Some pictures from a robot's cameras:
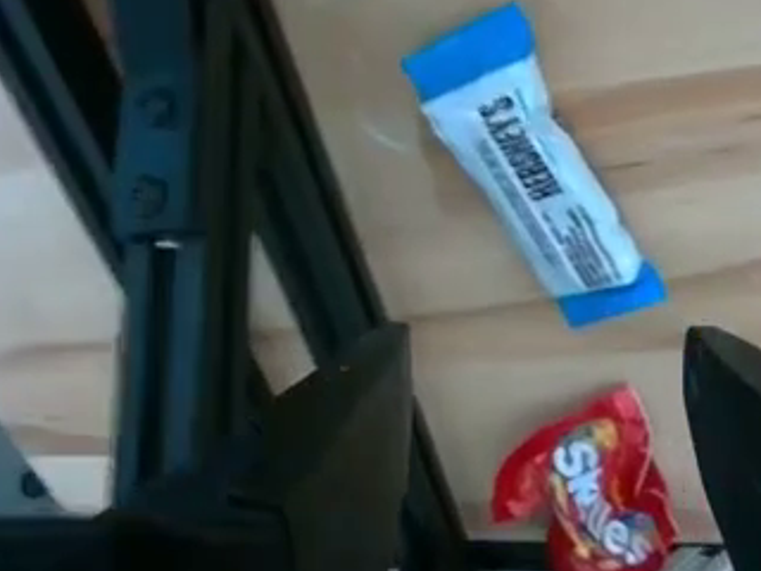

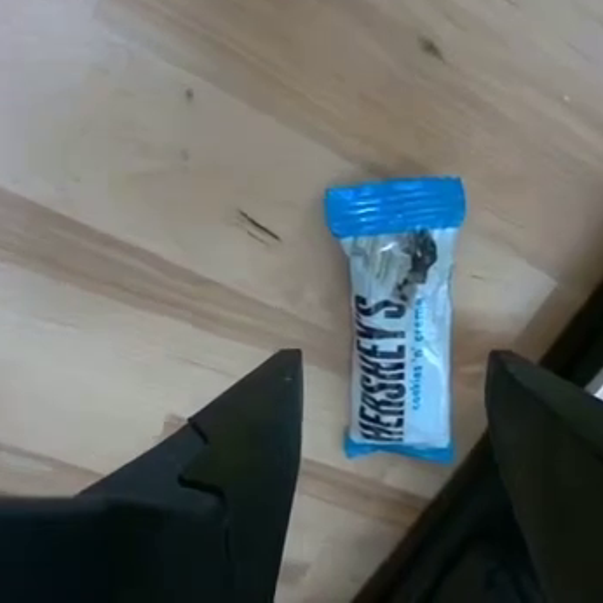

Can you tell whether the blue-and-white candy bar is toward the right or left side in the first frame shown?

right

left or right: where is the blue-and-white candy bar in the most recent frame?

right

